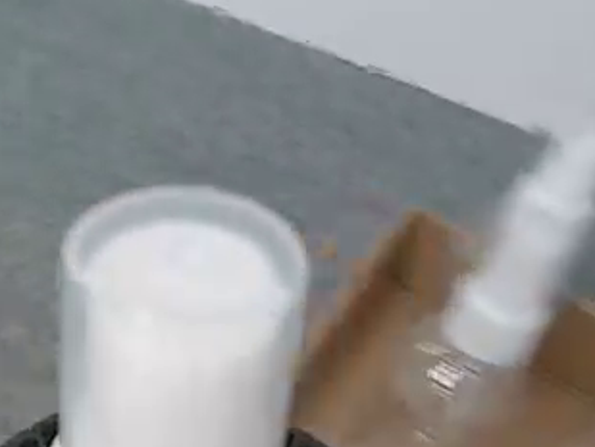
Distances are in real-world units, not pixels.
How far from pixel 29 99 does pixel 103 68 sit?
52 mm

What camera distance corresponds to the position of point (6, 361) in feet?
1.285

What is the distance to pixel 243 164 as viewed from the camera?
0.505 meters

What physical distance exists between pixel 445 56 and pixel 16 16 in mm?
278

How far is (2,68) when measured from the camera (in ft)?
1.685

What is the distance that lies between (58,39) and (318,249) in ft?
0.708

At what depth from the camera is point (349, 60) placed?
0.601m

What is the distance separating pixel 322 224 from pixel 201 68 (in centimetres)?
13.6

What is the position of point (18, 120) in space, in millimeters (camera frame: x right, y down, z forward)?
(-160, -59, 489)

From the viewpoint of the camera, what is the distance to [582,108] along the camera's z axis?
0.578 m

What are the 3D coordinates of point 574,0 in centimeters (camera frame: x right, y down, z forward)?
(16.3, -13.1, 53.7)

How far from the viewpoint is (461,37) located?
0.575m

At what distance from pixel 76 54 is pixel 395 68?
0.698 feet

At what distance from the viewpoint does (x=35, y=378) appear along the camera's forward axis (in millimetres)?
388

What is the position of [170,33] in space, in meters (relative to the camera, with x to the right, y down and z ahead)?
(-0.082, -0.123, 0.562)

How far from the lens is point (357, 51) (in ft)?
1.966

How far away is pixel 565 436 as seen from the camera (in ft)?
1.369

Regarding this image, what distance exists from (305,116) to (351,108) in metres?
0.032
